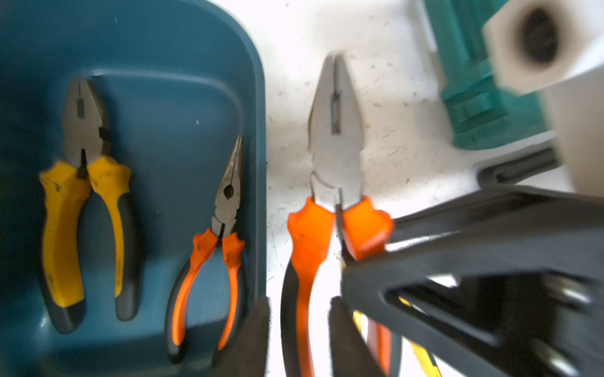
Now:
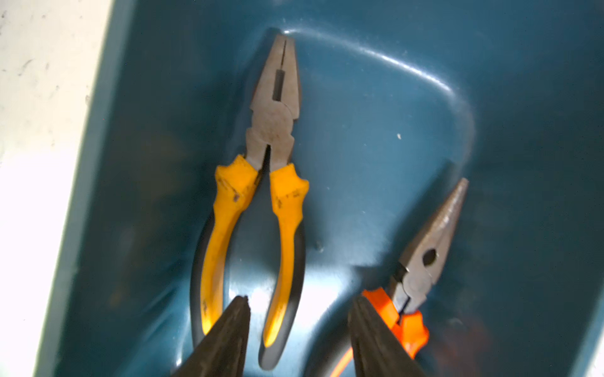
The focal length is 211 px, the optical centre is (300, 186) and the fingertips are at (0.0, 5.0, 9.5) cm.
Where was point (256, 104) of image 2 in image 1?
[66, 125]
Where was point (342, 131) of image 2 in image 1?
[153, 131]
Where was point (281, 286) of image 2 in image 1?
[116, 244]
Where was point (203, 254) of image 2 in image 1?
[42, 239]
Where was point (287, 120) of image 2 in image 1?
[93, 129]
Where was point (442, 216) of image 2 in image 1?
[229, 162]
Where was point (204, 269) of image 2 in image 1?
[44, 250]
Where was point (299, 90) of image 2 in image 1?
[98, 108]
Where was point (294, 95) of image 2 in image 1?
[94, 112]
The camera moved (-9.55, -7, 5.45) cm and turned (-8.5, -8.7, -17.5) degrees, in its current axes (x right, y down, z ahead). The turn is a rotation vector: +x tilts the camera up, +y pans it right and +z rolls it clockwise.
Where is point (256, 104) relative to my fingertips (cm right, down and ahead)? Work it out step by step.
Same point in image 1: (66, 125)
Lens distortion: small
Without the rotation = (66, 125) rotated by (8.5, 8.7, 17.5) degrees = (144, 40)
Disparity in x = 144 - 256 = -112 px
Pixels from centre = 144 - 300 = -156 px
Depth = (focal length * move right - pixels from centre * move ahead) / disparity = (211 * (-9.55) - (-156) * 5.45) / (-112) = (-2015.05 - (-850.2)) / (-112) = -1164.85 / (-112) = 10.4 cm
Right of the camera ≈ -2.2 cm
Down from the camera ≈ -3.8 cm
Offset = (right, down, depth) - fingertips = (-2.2, -3.8, 10.4) - (0.0, 5.0, 9.5) = (-2.2, -8.8, 0.9) cm
Between the fingers? no
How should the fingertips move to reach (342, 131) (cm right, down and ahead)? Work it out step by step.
Same point in image 1: (153, 131)
Lens distortion: small
Without the rotation = (153, 131) rotated by (8.5, 8.7, 17.5) degrees = (215, 65)
Disparity in x = 215 - 342 = -127 px
Pixels from centre = 215 - 300 = -85 px
Depth = (focal length * move right - pixels from centre * move ahead) / disparity = (211 * (-9.55) - (-85) * 5.45) / (-127) = (-2015.05 - (-463.25)) / (-127) = -1551.8 / (-127) = 12.2 cm
Right of the camera ≈ 2.4 cm
Down from the camera ≈ -3.0 cm
Offset = (right, down, depth) - fingertips = (2.4, -3.0, 12.2) - (0.0, 5.0, 9.5) = (2.4, -8.0, 2.7) cm
Between the fingers? no
